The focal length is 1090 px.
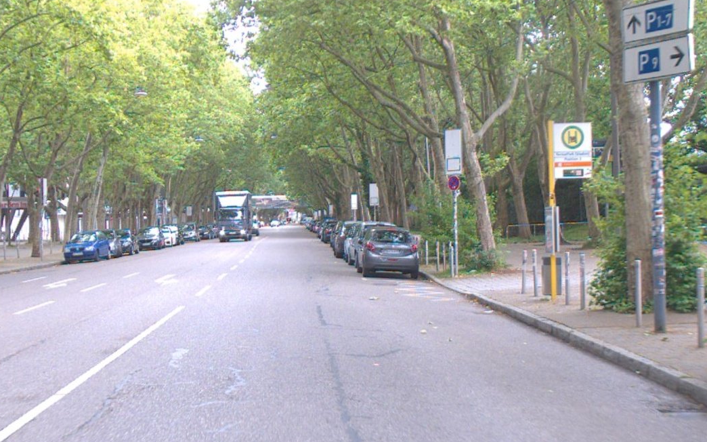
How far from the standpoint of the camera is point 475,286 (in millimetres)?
26978

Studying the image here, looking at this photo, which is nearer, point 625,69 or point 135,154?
point 625,69

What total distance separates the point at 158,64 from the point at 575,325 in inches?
1574

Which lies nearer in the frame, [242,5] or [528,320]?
[528,320]

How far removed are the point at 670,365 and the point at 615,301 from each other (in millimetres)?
5909

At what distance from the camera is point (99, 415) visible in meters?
8.98

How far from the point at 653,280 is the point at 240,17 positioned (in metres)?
21.6

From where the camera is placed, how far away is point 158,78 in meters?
54.5

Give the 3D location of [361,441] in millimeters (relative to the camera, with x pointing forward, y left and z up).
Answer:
(7930, -51, -1519)

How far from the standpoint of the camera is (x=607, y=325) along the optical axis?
53.3 ft

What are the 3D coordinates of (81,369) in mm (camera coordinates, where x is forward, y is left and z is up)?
(11851, 2985, -1551)

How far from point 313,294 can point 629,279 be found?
318 inches

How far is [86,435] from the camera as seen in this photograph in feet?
26.5

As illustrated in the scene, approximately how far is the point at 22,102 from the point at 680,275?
34.5 meters

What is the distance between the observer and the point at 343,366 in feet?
39.5

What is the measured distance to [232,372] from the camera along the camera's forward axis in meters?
11.5

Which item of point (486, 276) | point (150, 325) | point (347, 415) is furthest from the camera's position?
point (486, 276)

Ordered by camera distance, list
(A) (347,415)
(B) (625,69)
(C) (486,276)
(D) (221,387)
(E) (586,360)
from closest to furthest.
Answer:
(A) (347,415) < (D) (221,387) < (E) (586,360) < (B) (625,69) < (C) (486,276)

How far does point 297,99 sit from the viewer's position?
5280 centimetres

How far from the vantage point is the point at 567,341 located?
15900mm

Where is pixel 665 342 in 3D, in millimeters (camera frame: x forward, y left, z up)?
(14061, -3904, -1446)

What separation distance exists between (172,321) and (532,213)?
54.3 metres

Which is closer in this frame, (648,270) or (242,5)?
(648,270)
